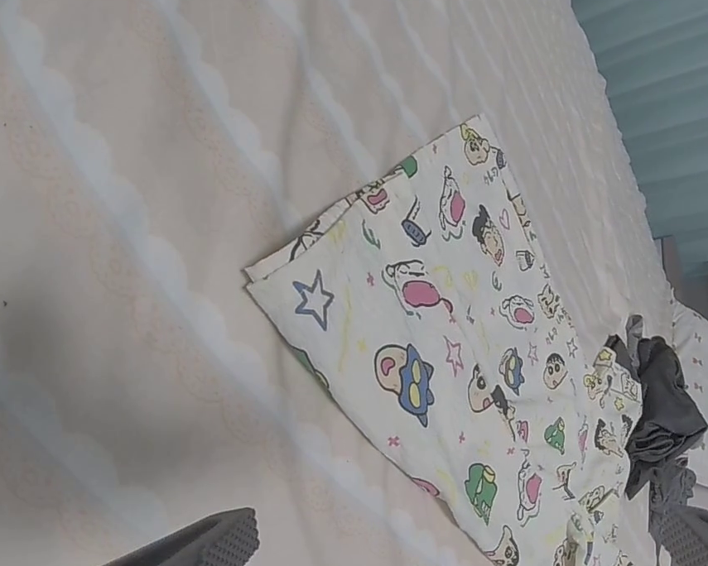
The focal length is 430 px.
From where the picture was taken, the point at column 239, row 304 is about 21 cm away.
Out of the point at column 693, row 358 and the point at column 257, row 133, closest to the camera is the point at column 257, row 133.
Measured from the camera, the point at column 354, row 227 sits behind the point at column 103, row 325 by 9 cm.
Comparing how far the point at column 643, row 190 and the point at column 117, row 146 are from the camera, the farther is the point at column 643, row 190.
